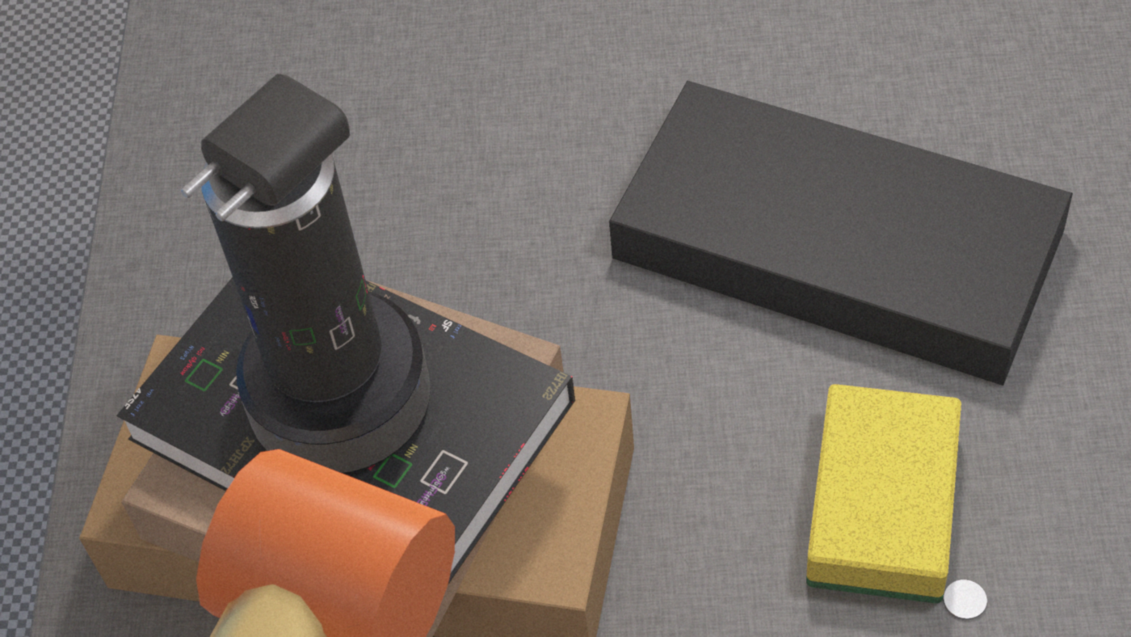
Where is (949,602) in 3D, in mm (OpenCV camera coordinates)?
(187, 138, 929)

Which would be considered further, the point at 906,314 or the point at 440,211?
the point at 440,211

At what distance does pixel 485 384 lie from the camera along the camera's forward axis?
34.92 inches

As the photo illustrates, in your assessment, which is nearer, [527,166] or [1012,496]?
[1012,496]

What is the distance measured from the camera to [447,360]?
896mm

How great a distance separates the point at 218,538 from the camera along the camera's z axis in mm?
556

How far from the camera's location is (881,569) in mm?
913

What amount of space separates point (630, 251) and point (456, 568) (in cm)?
26.0

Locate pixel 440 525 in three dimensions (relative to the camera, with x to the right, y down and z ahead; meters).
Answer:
(-0.037, 0.061, 0.566)

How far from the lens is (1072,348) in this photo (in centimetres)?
101.0

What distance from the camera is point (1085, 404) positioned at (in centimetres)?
99.0

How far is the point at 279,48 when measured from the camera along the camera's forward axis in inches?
46.36

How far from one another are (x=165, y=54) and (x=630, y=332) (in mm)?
361

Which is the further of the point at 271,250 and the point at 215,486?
the point at 215,486

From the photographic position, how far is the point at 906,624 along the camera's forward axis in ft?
3.038

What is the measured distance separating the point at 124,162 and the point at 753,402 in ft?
1.334

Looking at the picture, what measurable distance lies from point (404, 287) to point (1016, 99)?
0.372m
